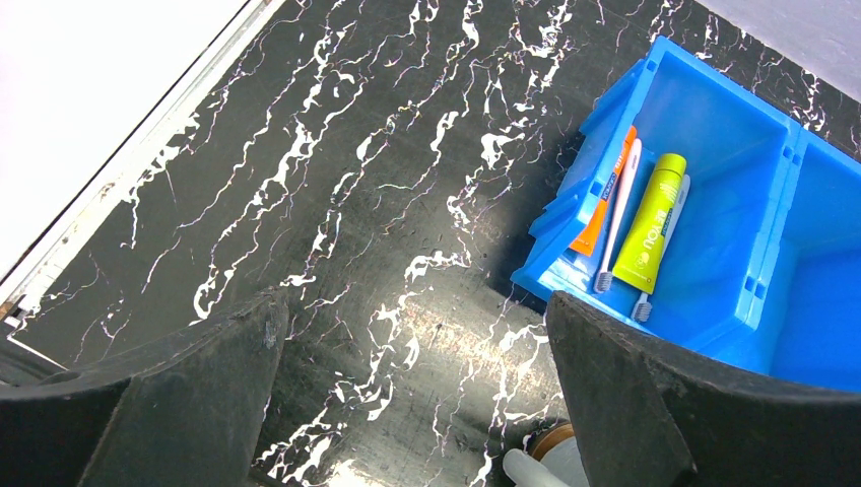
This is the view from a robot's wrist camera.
Q1. How much farther forward along the approach axis is the green tube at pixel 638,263 than the fingertips? Reply in plain English.
A1. Approx. 18.0 cm.

Q2. I'm aiming for the blue bin at pixel 767,171: left or right from here? Reply in plain English.
A2. For the blue bin at pixel 767,171, it's right.

Q3. Which way, and how far, should the hand shift sideways to be centered on the green tube? Reply in plain English.
A3. 21.3 cm right.

Q4. how far ahead along the gripper direction is the blue bin at pixel 767,171
Reply in plain English.
A4. 20.9 cm in the pointing direction.

